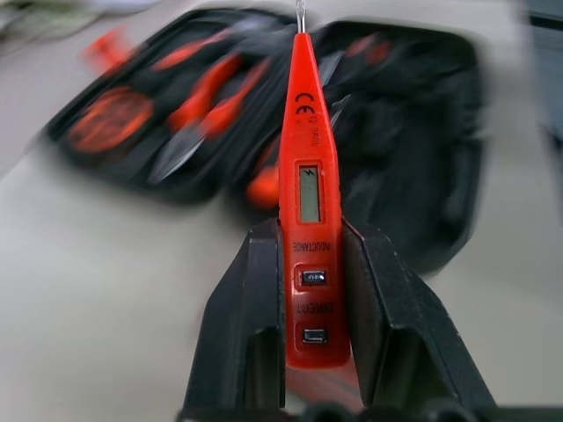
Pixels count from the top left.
Looking at the spot at (277, 397) and the slim orange plastic tester screwdriver at (310, 212), the one further back is the slim orange plastic tester screwdriver at (310, 212).
Out of the spot at (390, 76) and the spot at (220, 30), the one further from the camera is the spot at (220, 30).
From the viewpoint of this photo, the spot at (18, 57) is 342 mm away.
The distance between the camera and the spot at (270, 64) comes out to 280 mm.
In terms of distance to the camera, between the spot at (342, 256) and the spot at (408, 58) the larger belongs to the spot at (408, 58).
The estimated distance from the slim orange plastic tester screwdriver at (310, 212) to the spot at (270, 64) is 227 mm.
